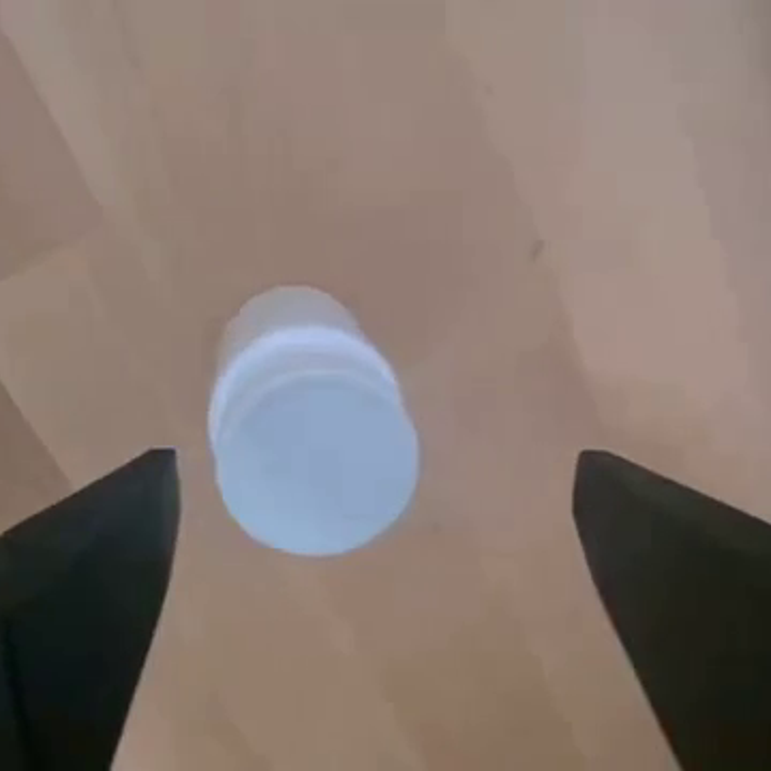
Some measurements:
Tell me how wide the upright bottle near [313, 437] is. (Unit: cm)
3.5 cm
